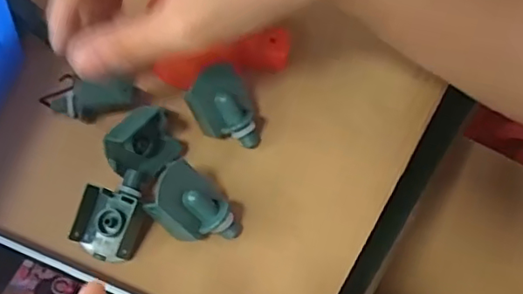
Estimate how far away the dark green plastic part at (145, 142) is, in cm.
29.3
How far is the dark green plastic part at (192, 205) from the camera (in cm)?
27.5
